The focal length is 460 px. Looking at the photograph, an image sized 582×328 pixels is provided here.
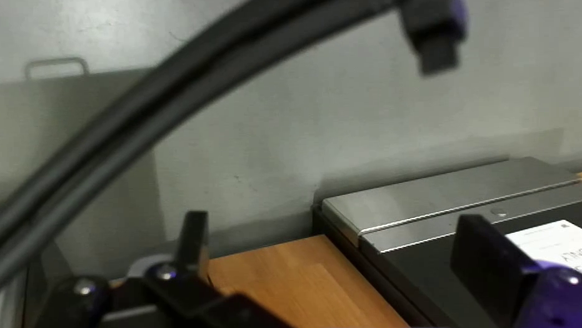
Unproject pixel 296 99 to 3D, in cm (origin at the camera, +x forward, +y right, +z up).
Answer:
(119.8, 1.1, 16.5)

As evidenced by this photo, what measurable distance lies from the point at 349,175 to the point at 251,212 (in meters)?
0.315

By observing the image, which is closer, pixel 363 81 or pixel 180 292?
pixel 180 292

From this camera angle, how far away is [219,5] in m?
1.027

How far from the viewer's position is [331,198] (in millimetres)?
1319

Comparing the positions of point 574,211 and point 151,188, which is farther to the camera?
point 574,211

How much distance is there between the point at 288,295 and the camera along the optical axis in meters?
1.030

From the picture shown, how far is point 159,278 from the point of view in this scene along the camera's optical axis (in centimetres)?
10.9

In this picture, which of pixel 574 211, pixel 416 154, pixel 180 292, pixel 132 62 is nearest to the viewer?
pixel 180 292

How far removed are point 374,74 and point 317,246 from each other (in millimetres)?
488

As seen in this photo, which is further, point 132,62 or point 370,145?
point 370,145

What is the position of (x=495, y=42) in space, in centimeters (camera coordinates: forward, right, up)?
(139.8, 58.5, 34.7)

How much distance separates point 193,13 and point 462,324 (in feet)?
2.734

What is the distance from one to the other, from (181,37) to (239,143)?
0.975 feet

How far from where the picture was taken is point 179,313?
97mm

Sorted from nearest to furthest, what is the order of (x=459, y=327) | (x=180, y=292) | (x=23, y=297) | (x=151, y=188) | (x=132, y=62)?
(x=180, y=292), (x=23, y=297), (x=459, y=327), (x=132, y=62), (x=151, y=188)

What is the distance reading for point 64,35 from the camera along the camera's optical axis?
2.998ft

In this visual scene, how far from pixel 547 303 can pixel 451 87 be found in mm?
1383

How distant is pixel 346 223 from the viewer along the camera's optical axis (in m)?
1.191

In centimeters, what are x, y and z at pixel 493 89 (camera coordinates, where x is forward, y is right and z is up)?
(147.1, 61.2, 22.6)

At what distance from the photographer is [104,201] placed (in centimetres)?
107.7

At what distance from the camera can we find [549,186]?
4.586 ft

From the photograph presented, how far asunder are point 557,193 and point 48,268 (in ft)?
4.537
